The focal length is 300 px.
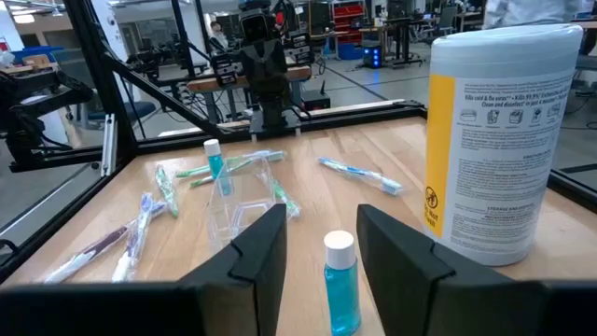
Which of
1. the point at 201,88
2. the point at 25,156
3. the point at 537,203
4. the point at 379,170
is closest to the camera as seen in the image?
the point at 537,203

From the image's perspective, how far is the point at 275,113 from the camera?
0.733 metres

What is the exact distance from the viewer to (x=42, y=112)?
0.773 metres

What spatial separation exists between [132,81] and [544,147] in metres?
0.732

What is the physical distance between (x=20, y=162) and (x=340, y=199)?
77.9 centimetres

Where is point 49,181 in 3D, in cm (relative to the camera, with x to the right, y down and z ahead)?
(-236.4, 15.0, 286.9)

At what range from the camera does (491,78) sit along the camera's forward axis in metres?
0.232

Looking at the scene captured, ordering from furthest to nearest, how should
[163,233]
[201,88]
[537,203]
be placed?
[201,88] > [163,233] > [537,203]

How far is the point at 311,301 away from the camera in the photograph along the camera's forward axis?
0.287 m

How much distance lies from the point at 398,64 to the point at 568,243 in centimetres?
625.7

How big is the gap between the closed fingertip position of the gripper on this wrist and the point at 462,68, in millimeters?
207

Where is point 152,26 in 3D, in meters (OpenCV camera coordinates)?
(-1.774, -1.707, 3.687)

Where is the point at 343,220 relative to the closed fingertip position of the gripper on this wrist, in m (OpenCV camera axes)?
(0.051, 0.054, 0.290)

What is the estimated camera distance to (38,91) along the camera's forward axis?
770 millimetres

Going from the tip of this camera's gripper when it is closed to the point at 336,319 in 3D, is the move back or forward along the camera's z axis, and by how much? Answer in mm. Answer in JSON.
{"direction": "forward", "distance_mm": 133}

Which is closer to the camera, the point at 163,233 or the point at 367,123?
the point at 163,233

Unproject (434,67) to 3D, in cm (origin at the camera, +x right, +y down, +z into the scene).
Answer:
(12.6, -9.0, 27.7)

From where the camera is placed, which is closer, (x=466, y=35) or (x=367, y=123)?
(x=466, y=35)

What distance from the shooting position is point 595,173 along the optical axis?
2.025m

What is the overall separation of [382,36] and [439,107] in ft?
21.017

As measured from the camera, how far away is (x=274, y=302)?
80 millimetres

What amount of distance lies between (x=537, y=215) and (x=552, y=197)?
0.147 metres

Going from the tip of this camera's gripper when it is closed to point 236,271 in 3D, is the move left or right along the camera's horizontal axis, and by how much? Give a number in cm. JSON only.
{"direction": "left", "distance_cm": 2.3}

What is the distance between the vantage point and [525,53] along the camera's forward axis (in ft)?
0.713

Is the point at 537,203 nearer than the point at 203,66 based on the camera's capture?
Yes

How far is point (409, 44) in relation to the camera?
246.68 inches

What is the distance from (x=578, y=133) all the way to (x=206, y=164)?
327.4 centimetres
